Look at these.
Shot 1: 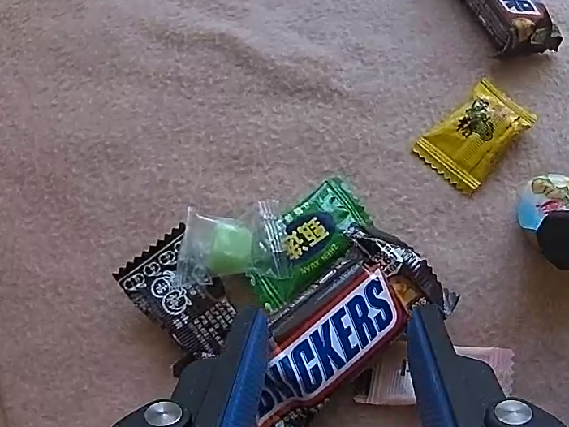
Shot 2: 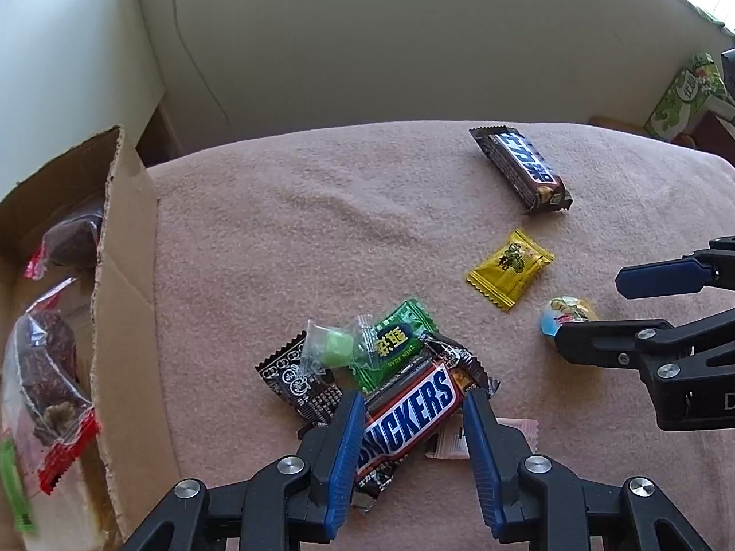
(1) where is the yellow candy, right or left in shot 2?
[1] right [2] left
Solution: 1
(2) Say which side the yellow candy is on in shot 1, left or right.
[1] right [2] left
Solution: 1
